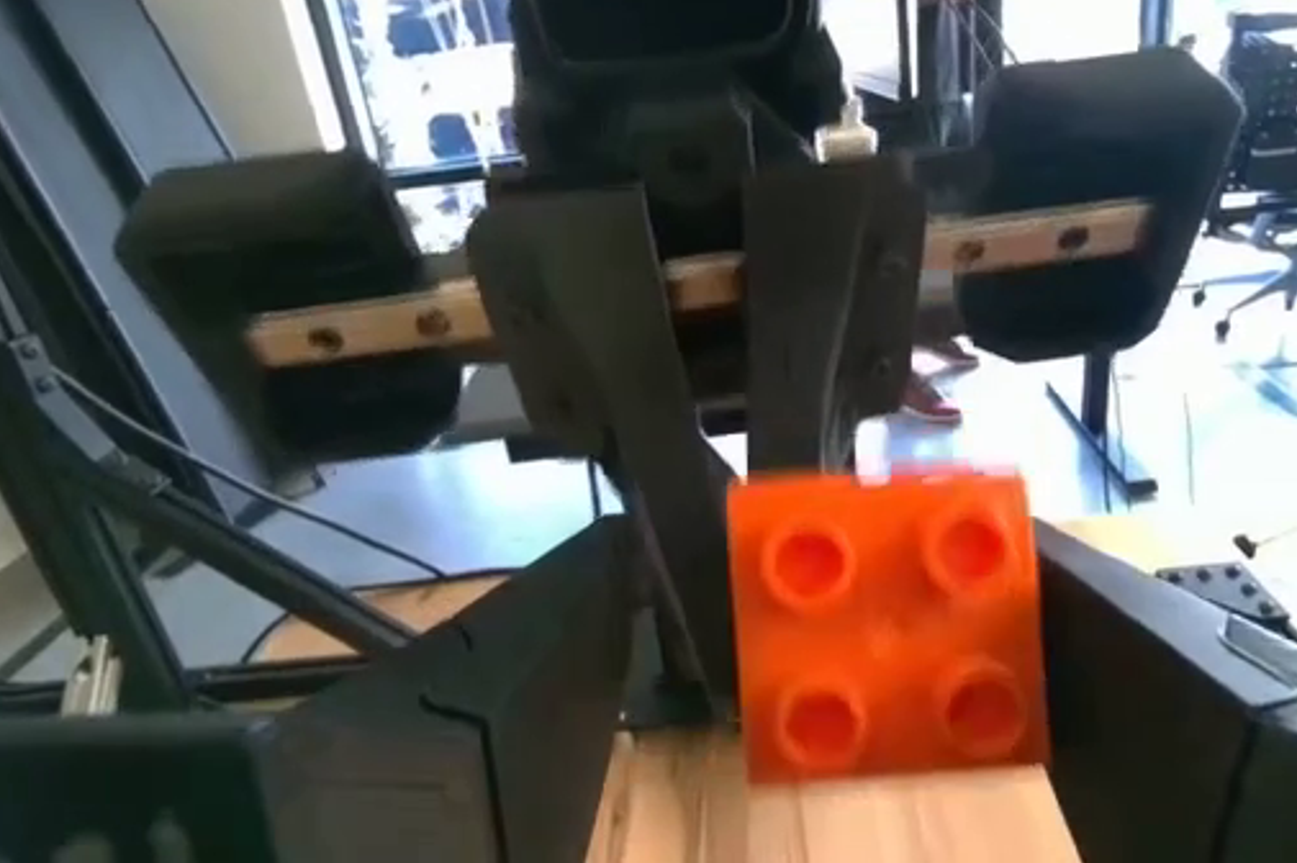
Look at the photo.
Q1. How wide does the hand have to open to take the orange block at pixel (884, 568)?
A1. 3.2 centimetres

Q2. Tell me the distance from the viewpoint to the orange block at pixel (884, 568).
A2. 9.0 centimetres

